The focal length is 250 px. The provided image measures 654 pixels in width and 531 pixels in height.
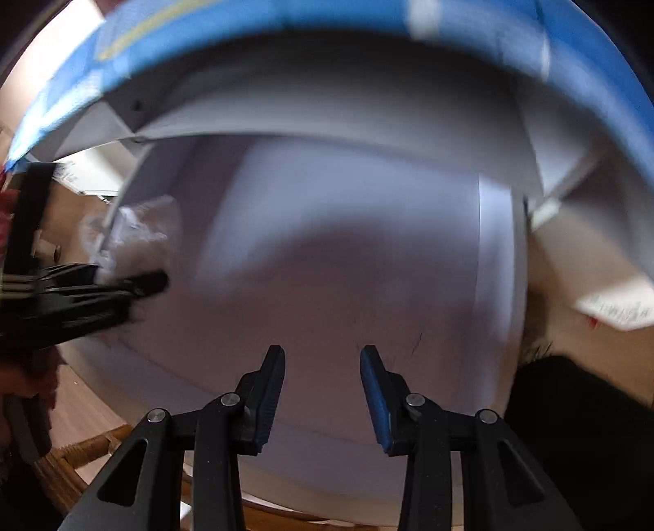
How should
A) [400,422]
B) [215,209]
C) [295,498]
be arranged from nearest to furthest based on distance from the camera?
[400,422], [295,498], [215,209]

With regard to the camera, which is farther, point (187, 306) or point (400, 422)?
point (187, 306)

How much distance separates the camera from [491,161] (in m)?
0.175

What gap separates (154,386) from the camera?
24.5 cm

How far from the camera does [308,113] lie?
0.201m

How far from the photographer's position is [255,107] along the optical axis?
0.211m

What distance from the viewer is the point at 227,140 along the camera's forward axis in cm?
32.6

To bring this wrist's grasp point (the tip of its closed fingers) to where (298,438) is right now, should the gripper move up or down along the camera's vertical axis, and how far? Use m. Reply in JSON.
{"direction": "down", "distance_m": 0.125}

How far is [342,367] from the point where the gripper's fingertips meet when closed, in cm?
12.3

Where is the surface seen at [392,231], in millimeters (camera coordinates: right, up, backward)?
(78, 57, -272)

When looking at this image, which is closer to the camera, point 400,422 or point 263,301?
point 400,422

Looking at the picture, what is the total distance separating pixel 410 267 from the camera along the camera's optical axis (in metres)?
0.261

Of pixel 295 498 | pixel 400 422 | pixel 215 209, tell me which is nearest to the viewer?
pixel 400 422

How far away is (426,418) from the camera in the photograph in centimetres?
6.6

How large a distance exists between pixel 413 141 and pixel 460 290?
16.5 centimetres

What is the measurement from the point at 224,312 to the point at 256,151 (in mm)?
226

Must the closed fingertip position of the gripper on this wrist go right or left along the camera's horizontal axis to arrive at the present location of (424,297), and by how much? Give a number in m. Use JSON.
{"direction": "right", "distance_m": 0.107}

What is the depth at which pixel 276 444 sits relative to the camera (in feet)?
0.737

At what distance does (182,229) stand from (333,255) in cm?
20.5

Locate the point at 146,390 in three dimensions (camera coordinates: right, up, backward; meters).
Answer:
(-0.226, -0.139, -0.244)

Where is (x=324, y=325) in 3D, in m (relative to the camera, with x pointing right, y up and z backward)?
(0.001, -0.043, -0.252)

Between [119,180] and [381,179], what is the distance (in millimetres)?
409

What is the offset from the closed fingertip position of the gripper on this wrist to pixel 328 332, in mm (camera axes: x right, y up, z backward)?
(4, -14, -121)

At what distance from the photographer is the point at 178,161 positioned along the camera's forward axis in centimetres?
30.2

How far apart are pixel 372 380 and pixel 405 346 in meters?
0.165

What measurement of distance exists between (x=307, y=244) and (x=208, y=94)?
0.789 ft
